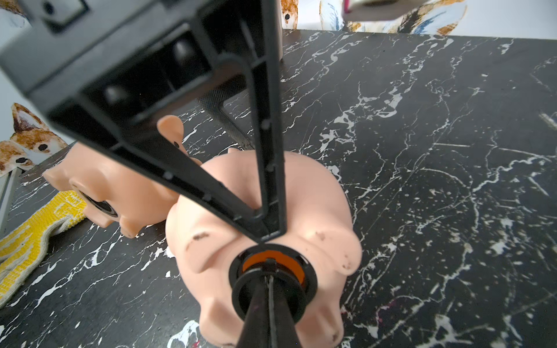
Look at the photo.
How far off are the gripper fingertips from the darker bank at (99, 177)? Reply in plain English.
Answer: About 17.0 cm from the darker bank at (99, 177).
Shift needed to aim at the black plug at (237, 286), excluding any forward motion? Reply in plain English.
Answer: 1.5 cm to the left and 1.1 cm up to line up with the black plug at (237, 286).
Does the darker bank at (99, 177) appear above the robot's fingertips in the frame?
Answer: Yes.
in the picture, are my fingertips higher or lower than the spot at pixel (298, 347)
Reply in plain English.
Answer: In the picture, the fingertips appear higher than the spot at pixel (298, 347).
